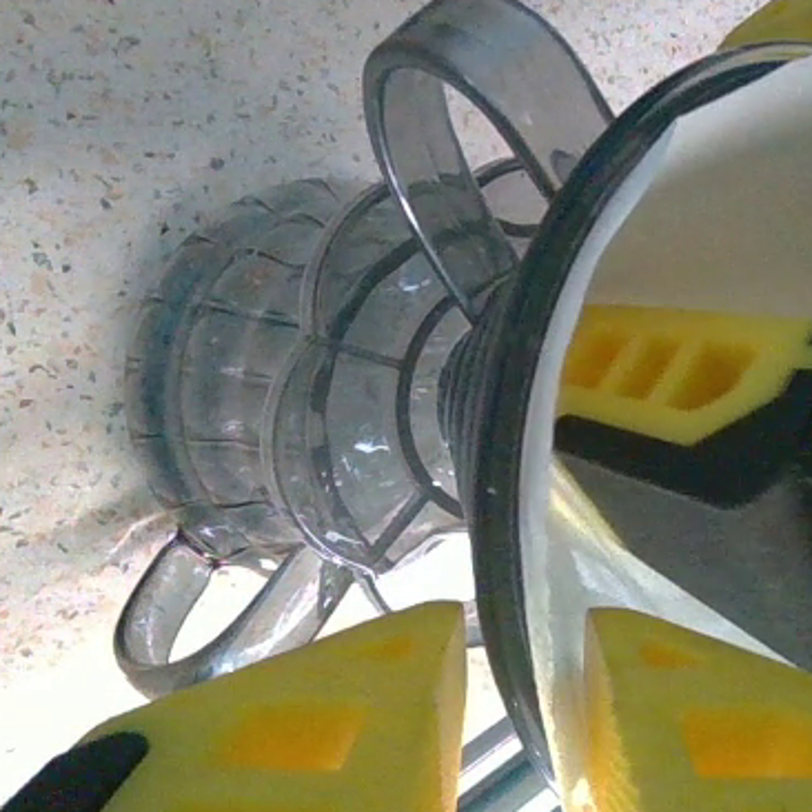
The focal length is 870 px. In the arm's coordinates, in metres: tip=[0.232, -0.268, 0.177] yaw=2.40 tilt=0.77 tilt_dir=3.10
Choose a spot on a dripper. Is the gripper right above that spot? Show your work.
Dripper: at (313, 402)
Going straight down, the gripper lands at: (524, 650)
Error right in the image ≈ 0.005 m (as if seen from straight overhead; perspective puts the point's pixel left of the landing spot)
Error up in the image ≈ 0.021 m
Image right, in the arm's axes = (cos(yaw), sin(yaw)) = (cos(2.40), sin(2.40)) = (-0.737, 0.675)
Image up, in the arm's axes = (-sin(yaw), cos(yaw)) = (-0.675, -0.737)
Move = error right × image right + error up × image up = 0.005 × (-0.737, 0.675) + 0.021 × (-0.675, -0.737) = (-0.018, -0.012) m
Goal = tip + move = (0.232, -0.268) + (-0.018, -0.012) = (0.214, -0.280) m
Distance to move = √((-0.018)² + (-0.012)²) = 0.022 m
Lined up (within 0.02 m)? 0.022 ≥ 0.02, so no
